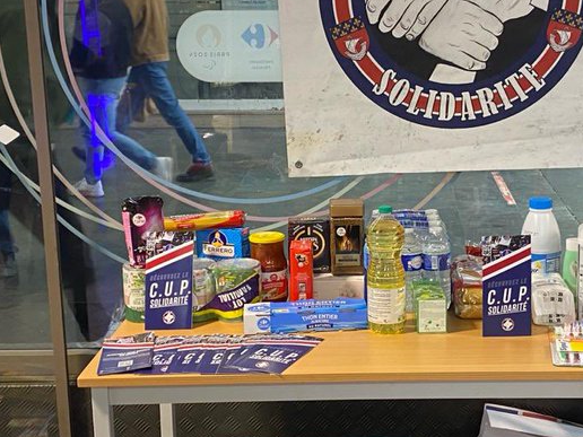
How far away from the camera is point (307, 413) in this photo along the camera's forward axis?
3.01 metres

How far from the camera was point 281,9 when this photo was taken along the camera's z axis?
271 centimetres

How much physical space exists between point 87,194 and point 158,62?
46 cm

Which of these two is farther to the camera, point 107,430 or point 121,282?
point 121,282

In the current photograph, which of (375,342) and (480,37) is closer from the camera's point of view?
(375,342)

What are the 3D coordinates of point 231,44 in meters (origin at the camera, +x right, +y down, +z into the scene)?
(-0.17, -0.51, 2.81)

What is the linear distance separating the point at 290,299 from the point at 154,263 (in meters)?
0.39

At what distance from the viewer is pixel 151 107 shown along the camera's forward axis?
2888mm

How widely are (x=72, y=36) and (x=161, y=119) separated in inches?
13.5

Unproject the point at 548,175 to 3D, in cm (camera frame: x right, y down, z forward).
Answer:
(78, -13, 283)

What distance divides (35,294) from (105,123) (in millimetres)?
589

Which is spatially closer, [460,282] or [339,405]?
[460,282]

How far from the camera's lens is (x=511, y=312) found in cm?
224

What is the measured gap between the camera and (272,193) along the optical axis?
292 centimetres

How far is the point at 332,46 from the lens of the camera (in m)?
2.73

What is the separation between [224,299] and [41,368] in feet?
3.07

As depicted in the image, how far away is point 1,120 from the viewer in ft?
9.50

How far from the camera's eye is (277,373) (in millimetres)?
2089

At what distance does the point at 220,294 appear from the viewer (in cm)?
242

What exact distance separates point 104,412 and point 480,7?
1.50m

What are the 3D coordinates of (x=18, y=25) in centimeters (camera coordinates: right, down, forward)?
(-78, -56, 281)
